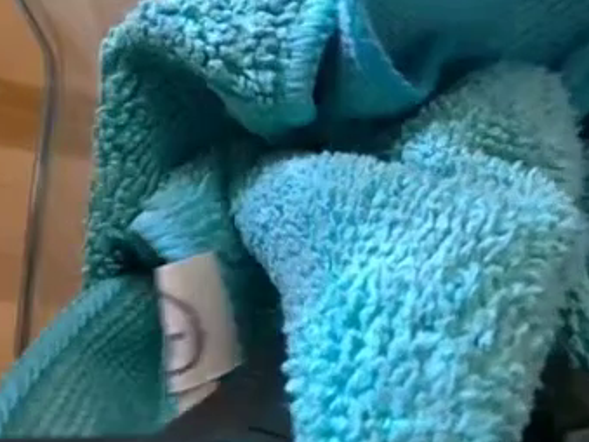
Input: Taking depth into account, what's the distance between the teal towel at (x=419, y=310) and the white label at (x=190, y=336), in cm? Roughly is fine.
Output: 4 cm
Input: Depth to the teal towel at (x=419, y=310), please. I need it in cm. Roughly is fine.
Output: 6 cm
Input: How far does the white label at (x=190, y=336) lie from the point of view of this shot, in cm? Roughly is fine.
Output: 9 cm
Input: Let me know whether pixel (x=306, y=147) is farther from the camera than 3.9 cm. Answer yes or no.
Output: yes
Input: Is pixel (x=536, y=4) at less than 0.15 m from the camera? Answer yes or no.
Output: yes
